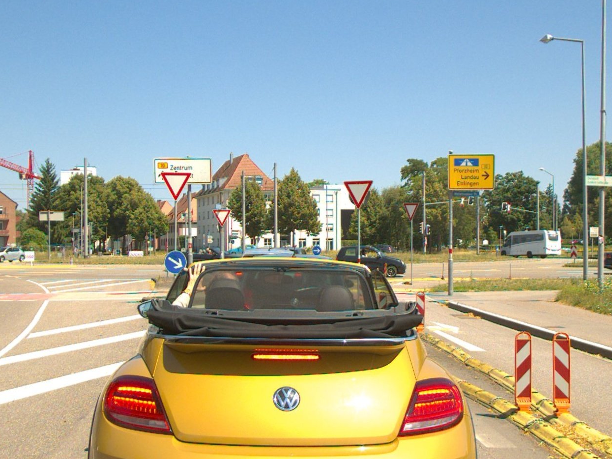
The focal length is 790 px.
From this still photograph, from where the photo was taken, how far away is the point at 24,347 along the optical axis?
40.9 ft

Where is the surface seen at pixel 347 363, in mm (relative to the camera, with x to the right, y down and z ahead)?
(182, 559, 3459)

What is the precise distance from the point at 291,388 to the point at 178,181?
721 inches

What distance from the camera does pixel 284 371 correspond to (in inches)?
133

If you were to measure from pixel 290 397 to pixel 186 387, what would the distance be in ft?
1.46

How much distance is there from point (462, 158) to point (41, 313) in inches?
550

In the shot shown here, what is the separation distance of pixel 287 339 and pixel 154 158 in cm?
2207

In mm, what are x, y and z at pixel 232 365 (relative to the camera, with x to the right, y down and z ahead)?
(-319, 562, 3411)

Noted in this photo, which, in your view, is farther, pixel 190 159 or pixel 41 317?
pixel 190 159

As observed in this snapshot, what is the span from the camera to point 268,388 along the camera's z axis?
10.8 feet

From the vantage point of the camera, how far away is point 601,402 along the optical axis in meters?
8.15

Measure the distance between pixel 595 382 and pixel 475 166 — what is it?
17053mm

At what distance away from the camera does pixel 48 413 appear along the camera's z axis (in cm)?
729

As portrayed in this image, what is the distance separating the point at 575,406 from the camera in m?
7.78

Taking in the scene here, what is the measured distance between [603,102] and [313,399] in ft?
65.5

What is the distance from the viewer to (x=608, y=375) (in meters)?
9.94

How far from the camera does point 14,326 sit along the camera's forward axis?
16040 mm

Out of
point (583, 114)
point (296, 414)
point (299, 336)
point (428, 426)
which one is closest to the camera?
point (296, 414)

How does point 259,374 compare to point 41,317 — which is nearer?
point 259,374

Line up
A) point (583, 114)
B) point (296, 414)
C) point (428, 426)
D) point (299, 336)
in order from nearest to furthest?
point (296, 414) → point (428, 426) → point (299, 336) → point (583, 114)

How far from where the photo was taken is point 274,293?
15.1 feet

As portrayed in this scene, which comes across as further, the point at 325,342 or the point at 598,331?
the point at 598,331

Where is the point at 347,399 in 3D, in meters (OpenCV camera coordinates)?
(0.17, 0.67, 3.30)
